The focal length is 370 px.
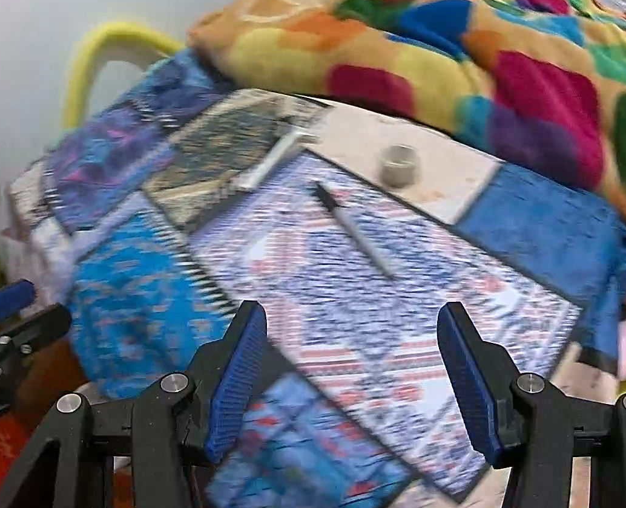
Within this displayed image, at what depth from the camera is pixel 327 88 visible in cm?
48.4

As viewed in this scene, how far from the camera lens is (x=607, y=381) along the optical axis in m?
0.210

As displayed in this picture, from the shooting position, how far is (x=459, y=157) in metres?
0.346

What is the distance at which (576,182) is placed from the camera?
0.313 m

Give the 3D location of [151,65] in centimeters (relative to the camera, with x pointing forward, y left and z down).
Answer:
(115.2, 61.0, -67.1)

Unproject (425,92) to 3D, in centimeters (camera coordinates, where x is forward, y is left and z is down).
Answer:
(41.4, -13.6, -19.8)

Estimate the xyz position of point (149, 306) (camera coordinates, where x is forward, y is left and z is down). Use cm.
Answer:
(33.1, 15.6, 5.2)

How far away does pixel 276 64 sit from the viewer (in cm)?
52.2

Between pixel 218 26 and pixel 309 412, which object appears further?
pixel 218 26

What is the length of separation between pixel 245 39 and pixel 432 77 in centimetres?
35.5

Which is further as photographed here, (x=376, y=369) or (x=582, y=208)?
(x=582, y=208)

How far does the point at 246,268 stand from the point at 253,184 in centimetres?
10.6

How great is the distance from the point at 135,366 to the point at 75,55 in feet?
3.668

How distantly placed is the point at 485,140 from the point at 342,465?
0.364 metres

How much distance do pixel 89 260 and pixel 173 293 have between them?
146 mm

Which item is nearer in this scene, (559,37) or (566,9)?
(559,37)

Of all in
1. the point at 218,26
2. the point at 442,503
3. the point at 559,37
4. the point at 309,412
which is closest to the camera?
the point at 442,503

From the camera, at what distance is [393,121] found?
399 millimetres

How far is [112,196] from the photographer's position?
0.445m

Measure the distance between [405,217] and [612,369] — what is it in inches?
8.87

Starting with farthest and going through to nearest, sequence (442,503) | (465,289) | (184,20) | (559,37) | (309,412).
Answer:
1. (184,20)
2. (559,37)
3. (465,289)
4. (309,412)
5. (442,503)

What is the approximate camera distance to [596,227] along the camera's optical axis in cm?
26.4

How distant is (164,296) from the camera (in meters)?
0.332
